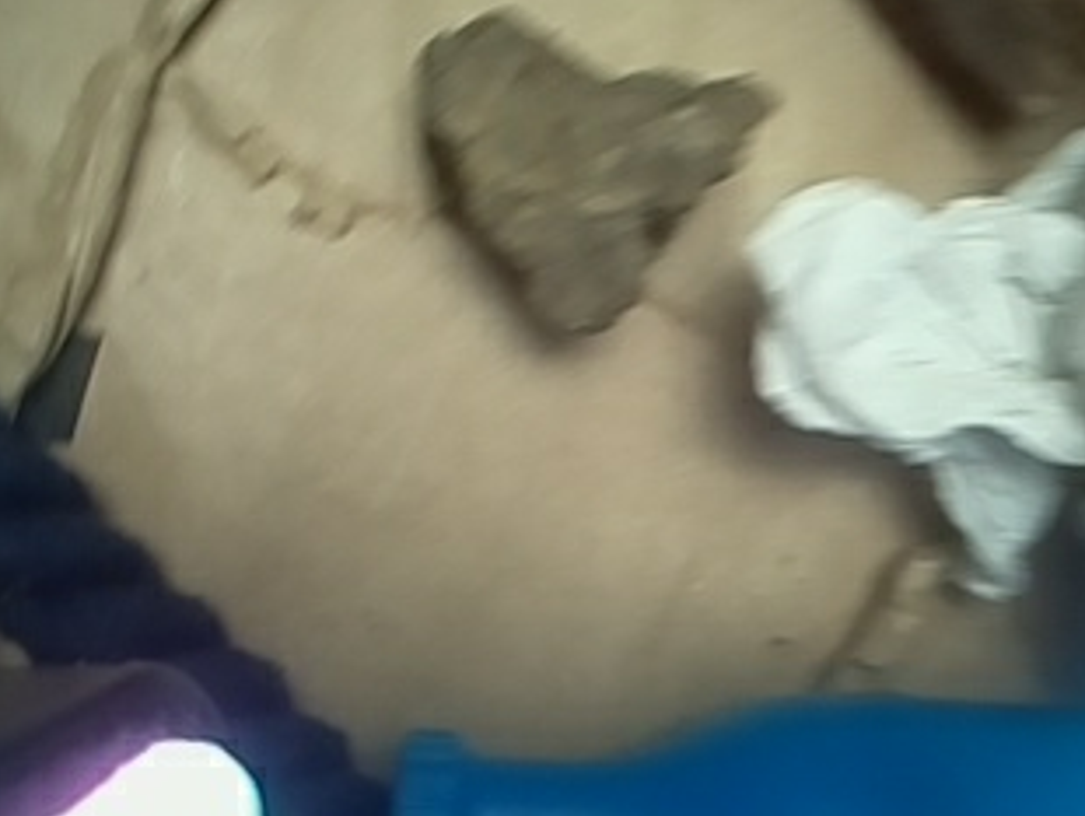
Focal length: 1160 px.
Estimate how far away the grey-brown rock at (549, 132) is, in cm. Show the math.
Actual span ≈ 3.4 cm
Edges: (427, 42), (675, 225)
Apparent span = sqrt((675 - 427)^2 + (225 - 42)^2) = 308 px
Depth = focal length * actual span / apparent span = 1160 * 3.4 / 308 = 12.8 cm
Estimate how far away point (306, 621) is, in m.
0.138
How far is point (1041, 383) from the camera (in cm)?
12.4
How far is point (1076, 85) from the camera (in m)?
0.153
